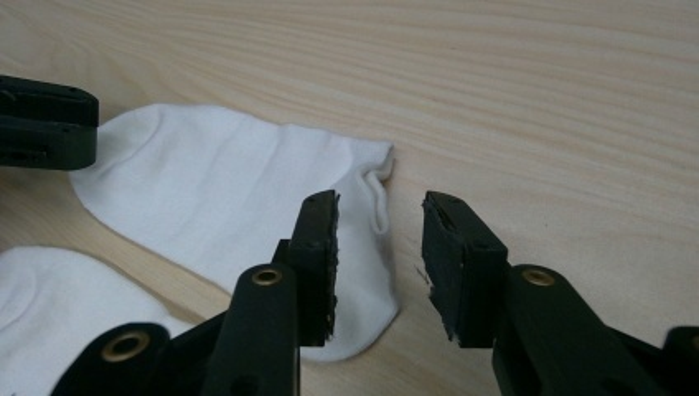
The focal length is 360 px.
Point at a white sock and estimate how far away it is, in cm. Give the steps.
Location: (200, 180)
Opposite edges: (209, 277), (308, 129)
Size in the image = sqrt((308 - 209)^2 + (277 - 129)^2) = 178 px
Real size: about 8.2 cm
Distance = focal length * real size / size in the image = 360 * 8.2 / 178 = 16.6 cm
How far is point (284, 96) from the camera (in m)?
0.193
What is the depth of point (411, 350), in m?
0.124
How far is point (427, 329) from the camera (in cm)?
12.6
